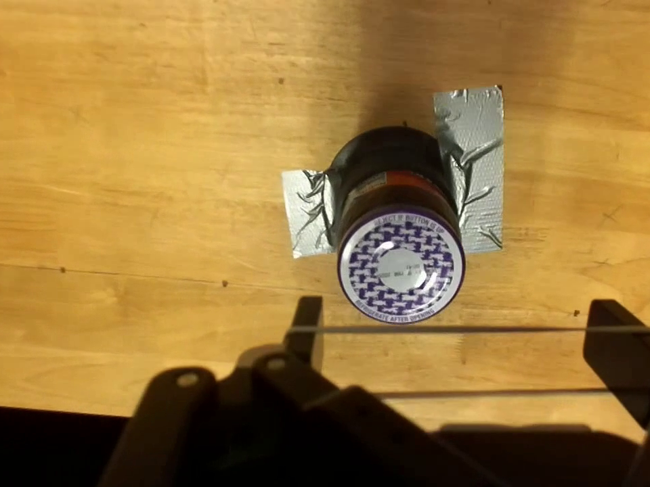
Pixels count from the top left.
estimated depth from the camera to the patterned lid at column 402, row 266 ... 24.1 cm
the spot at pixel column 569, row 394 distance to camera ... 41.6 cm
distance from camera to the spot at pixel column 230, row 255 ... 40.0 cm
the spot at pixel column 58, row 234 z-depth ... 40.9 cm
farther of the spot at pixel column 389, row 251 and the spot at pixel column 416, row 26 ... the spot at pixel column 416, row 26
